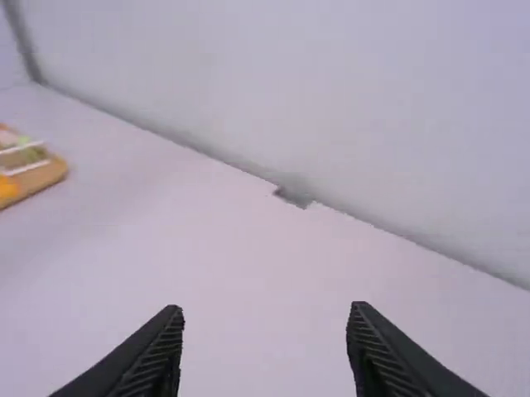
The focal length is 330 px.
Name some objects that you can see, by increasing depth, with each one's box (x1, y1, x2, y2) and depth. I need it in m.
- orange object: [0, 175, 20, 198]; 0.489 m
- wooden tray: [0, 154, 68, 210]; 0.526 m

